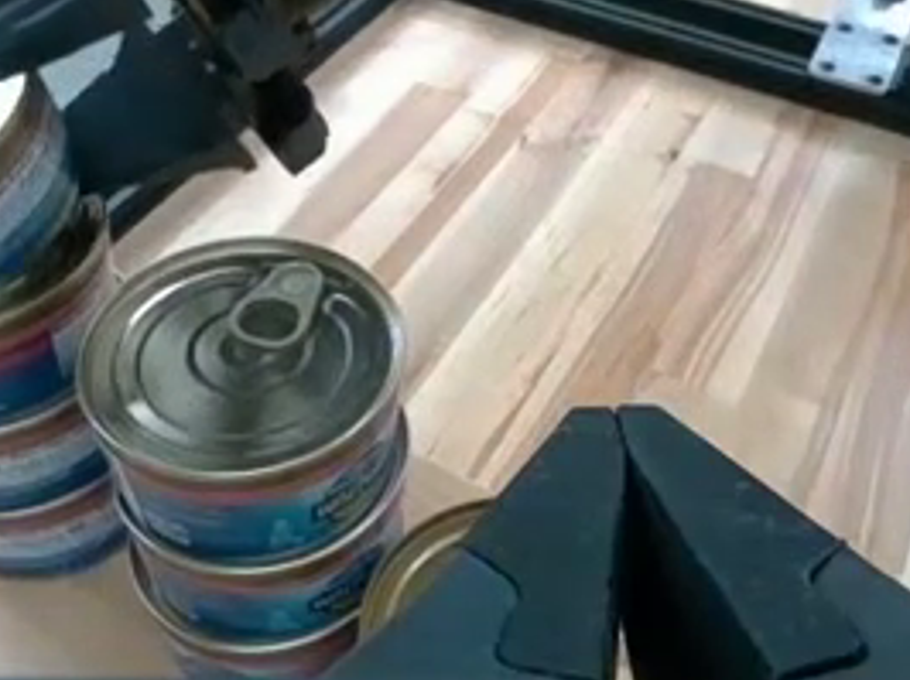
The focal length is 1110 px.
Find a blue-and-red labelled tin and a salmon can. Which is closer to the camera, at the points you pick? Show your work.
Blue-and-red labelled tin: pixel (49, 538), depth ≈ 37.7 cm
Salmon can: pixel (278, 599), depth ≈ 30.9 cm
Comparison: 30.9 < 37.7
Closer: salmon can
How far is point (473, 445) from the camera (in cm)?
49.3
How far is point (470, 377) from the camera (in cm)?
52.5
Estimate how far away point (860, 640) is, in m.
0.062
